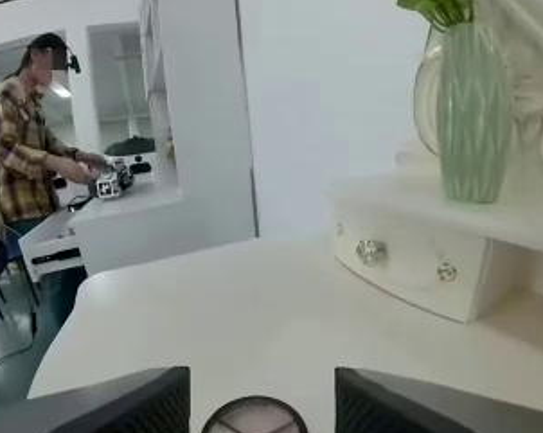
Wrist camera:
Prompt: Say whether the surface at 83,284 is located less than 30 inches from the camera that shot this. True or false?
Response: true

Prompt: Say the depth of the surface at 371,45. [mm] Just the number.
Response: 362

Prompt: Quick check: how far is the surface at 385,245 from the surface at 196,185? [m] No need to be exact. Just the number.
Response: 0.73

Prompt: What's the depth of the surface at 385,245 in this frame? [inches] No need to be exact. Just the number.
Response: 9

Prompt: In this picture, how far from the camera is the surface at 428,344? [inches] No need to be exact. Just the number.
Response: 7

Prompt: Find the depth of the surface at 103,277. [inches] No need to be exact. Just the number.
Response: 12

